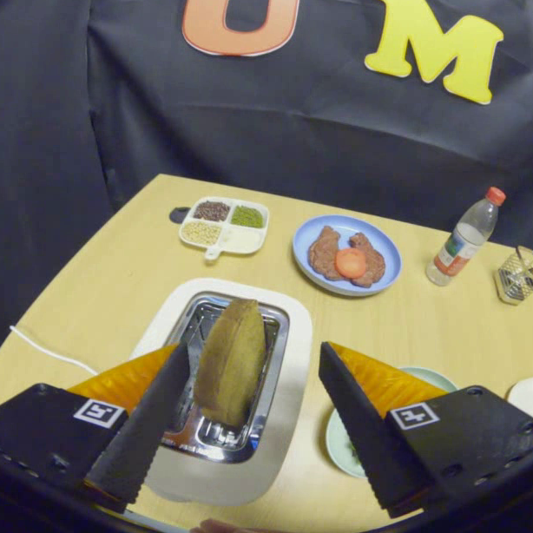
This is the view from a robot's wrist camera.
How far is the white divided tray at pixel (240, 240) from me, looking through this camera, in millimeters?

around 493 mm

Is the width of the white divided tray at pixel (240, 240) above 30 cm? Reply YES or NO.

NO

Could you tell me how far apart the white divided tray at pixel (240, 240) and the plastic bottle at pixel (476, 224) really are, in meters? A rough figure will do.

around 0.42 m

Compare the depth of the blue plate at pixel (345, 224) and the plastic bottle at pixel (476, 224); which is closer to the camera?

the plastic bottle

